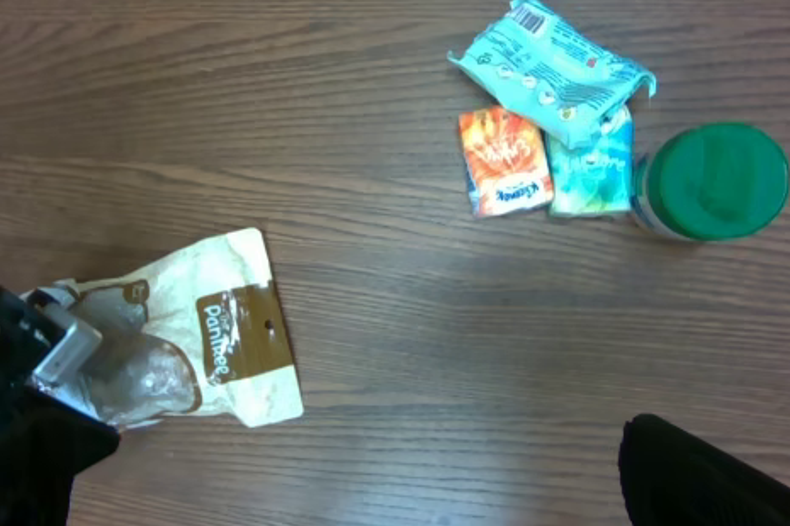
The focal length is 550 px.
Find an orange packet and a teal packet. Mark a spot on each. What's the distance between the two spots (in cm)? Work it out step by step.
Orange packet: at (502, 136), depth ≈ 38.1 cm
Teal packet: at (551, 73), depth ≈ 36.2 cm
Offset across the image ≈ 4.7 cm
Depth offset = 38.1 - 36.2 = 1.9 cm
Total distance = sqrt(offset across the image^2 + depth offset^2) = sqrt(4.7^2 + 1.9^2) = 5.1 cm
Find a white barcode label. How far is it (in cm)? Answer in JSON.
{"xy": [524, 14], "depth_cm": 37.7}
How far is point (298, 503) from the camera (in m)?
0.442
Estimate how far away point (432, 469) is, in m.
0.419
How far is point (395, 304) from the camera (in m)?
0.424
